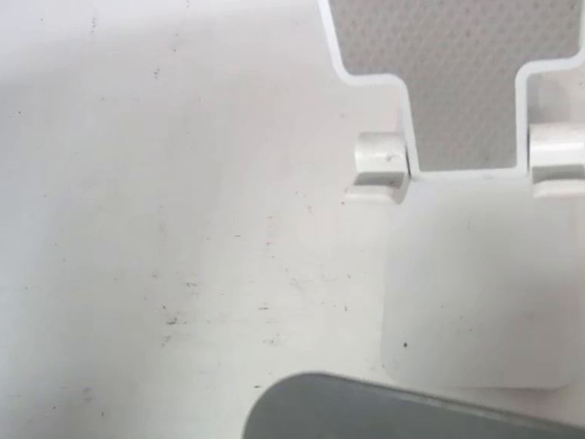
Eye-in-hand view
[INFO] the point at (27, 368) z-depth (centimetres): 23.4
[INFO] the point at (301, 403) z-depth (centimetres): 7.6
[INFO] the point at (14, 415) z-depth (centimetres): 22.7
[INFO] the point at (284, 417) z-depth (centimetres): 7.8
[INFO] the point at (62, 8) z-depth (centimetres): 32.5
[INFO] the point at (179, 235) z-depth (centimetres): 23.3
